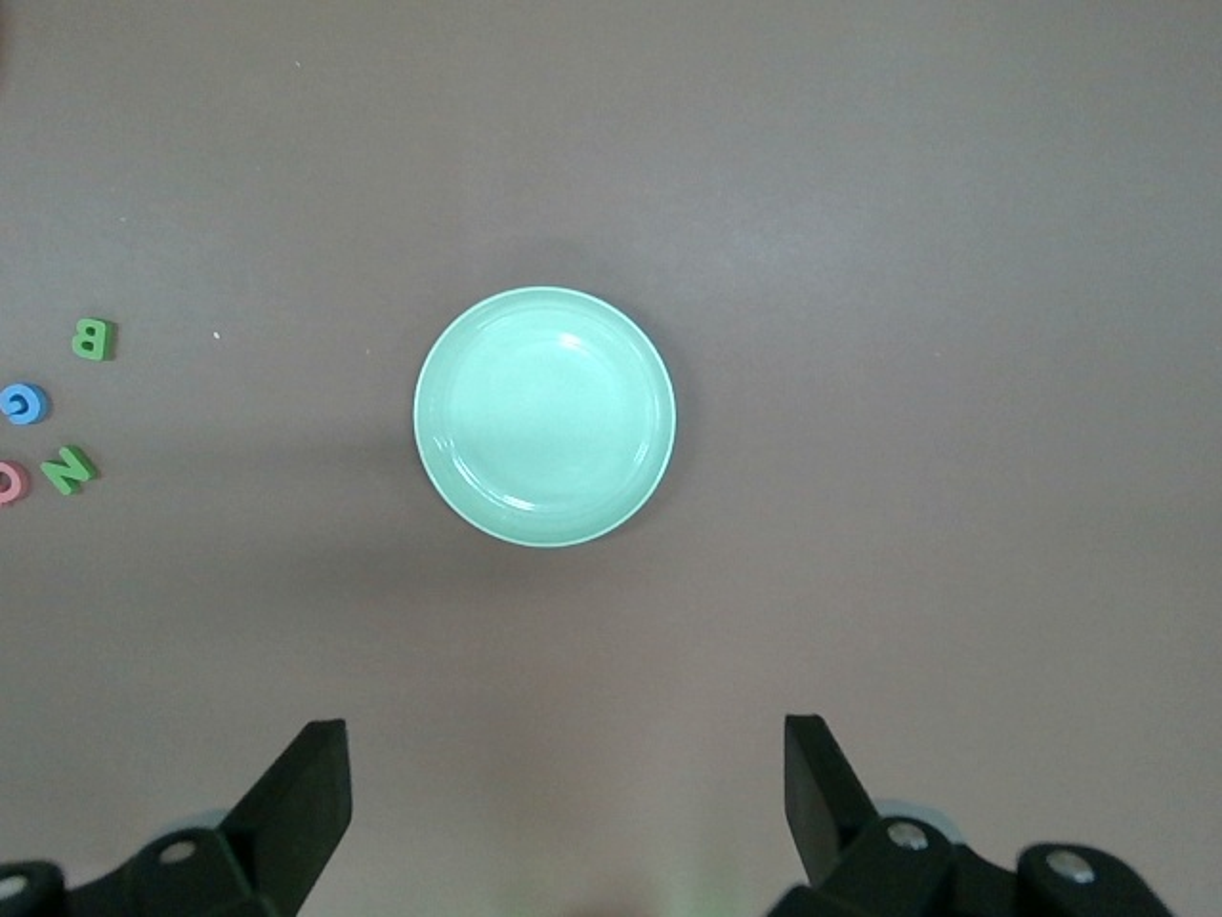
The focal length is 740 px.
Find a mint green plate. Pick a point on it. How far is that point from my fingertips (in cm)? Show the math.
Where the fingertips would meet: pixel (566, 730), depth ≈ 16.4 cm
Mint green plate: pixel (543, 415), depth ≈ 57.8 cm
Ahead = object depth − fingertip depth = 57.8 − 16.4 = 41.4 cm
Right of the fingertips ≈ -4.6 cm
Down from the fingertips ≈ -9.6 cm
Distance = √(ahead² + right² + down²) = √(41.4² + (-4.6)² + (-9.6)²) = 42.7 cm
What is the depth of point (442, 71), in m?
0.539
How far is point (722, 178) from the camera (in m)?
0.549
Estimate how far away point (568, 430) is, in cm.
57.9
